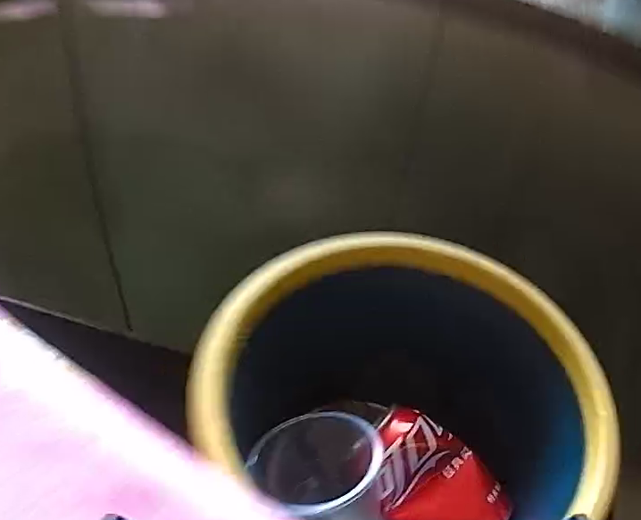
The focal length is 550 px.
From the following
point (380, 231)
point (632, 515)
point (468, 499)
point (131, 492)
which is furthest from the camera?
point (632, 515)

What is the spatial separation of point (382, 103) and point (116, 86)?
12.01 inches

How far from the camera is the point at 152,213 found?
730mm

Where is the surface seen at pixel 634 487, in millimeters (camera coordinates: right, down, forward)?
(623, 422, 885)

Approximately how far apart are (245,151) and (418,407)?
356 mm

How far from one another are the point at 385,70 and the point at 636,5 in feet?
1.071

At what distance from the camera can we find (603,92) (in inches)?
17.83

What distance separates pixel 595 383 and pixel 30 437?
11.52 inches

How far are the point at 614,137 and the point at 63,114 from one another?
0.633 m

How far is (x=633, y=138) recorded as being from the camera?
0.473 metres

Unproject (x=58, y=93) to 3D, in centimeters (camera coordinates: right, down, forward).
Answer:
(-32.4, -22.3, 61.5)

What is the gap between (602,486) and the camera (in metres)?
0.237

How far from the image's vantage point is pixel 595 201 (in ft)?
1.760

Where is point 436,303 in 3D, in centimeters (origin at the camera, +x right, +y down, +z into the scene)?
(7.7, 2.8, 36.3)

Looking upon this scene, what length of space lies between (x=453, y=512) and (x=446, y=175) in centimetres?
36.5

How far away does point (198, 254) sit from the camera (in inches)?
30.03

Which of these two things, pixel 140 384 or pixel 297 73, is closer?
pixel 297 73

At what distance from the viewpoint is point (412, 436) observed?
312mm

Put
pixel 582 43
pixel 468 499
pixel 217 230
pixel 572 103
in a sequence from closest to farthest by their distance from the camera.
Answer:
pixel 468 499
pixel 582 43
pixel 572 103
pixel 217 230

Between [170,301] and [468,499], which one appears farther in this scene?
[170,301]

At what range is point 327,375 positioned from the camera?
39.5cm

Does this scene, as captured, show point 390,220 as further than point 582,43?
Yes

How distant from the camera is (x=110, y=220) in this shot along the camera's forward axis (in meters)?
0.757
